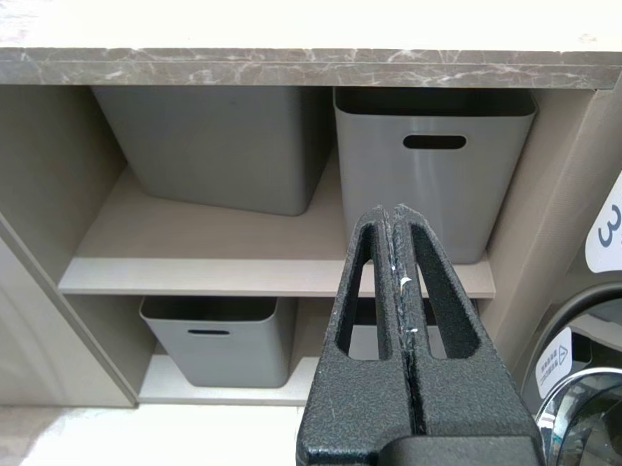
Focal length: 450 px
Using depth, how far is the point at (558, 399) from the point at (563, 82)?
A) 728 millimetres B) 152 millimetres C) 332 millimetres D) 69 millimetres
=> C)
Need the camera-distance difference: the point at (189, 89) minus the point at (558, 399).
A) 52 millimetres B) 218 millimetres C) 106 millimetres
=> B)
How far back from the lens is the point at (103, 297)?
A) 1540 millimetres B) 917 millimetres C) 546 millimetres D) 325 millimetres
=> B)
How far apart, point to point, are the point at (139, 140) and the point at (189, 89)?
A) 597 millimetres B) 391 millimetres C) 167 millimetres D) 256 millimetres
=> C)
